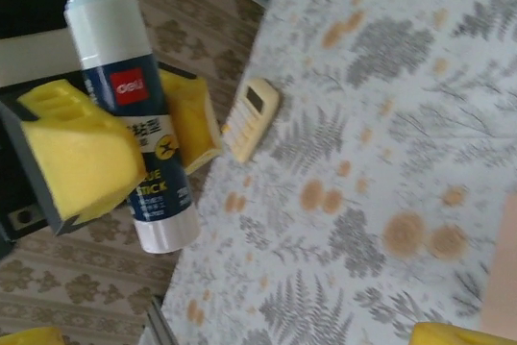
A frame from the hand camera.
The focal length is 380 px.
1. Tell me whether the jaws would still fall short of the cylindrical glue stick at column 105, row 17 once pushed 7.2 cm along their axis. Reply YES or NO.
NO.
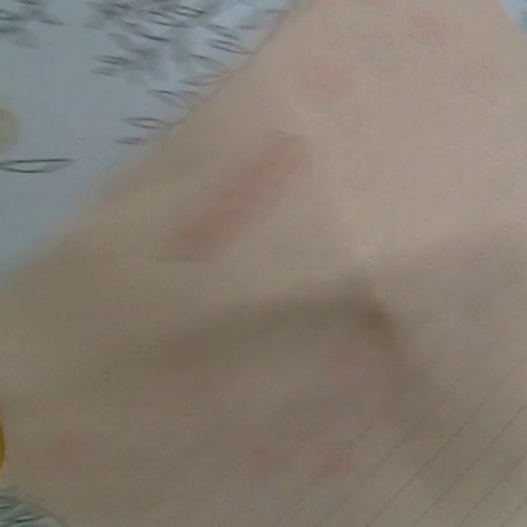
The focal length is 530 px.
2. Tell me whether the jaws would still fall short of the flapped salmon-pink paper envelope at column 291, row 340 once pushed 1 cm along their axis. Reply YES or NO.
YES.
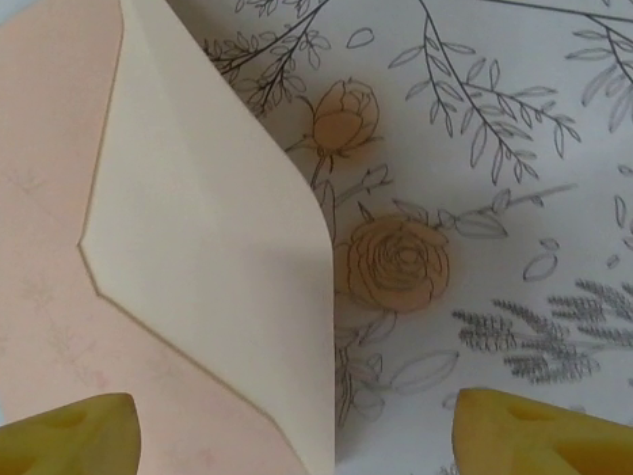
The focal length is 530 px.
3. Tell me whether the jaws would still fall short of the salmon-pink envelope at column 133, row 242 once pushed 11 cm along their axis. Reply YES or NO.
NO.
